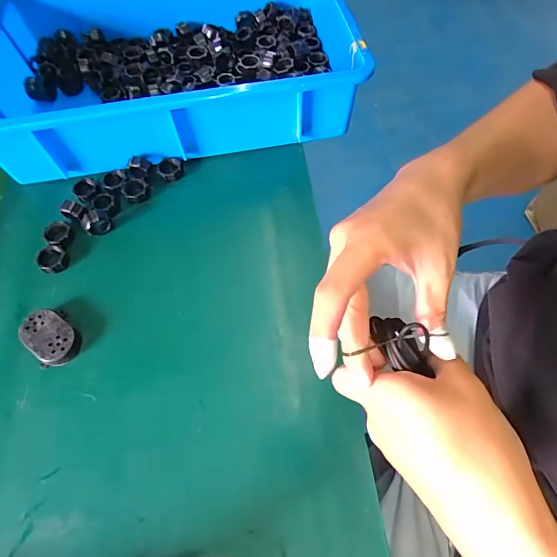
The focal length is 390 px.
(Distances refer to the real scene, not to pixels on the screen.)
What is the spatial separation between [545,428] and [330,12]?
1.905 ft

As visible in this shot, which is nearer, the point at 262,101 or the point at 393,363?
the point at 393,363

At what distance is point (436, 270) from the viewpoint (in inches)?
9.00

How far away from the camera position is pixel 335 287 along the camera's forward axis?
8.04 inches

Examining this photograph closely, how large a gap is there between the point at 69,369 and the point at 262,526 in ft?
0.65

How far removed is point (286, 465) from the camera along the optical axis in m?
0.31

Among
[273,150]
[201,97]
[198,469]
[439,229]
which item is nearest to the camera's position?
[439,229]

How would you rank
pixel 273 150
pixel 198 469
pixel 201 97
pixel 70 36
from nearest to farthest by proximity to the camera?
pixel 198 469 → pixel 201 97 → pixel 273 150 → pixel 70 36

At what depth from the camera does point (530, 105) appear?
0.997 ft

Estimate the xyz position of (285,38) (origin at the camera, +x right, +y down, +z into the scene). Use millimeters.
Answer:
(9, -313, 479)

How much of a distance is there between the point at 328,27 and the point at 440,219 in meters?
0.49

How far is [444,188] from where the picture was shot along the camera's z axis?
23.7 centimetres

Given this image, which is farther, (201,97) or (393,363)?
(201,97)

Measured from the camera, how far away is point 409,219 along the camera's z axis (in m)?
0.22

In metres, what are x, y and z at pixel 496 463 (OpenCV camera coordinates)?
(0.103, 0.086, 0.190)

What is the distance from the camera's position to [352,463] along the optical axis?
311 mm

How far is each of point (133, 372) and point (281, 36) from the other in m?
0.45

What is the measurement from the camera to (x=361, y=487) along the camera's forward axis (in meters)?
0.30

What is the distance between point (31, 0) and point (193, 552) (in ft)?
2.04

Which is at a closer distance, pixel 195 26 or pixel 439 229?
pixel 439 229

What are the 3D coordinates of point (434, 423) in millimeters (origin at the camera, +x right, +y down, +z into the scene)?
(81, 74, 209)

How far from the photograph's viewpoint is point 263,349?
339mm

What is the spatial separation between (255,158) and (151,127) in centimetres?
12.2
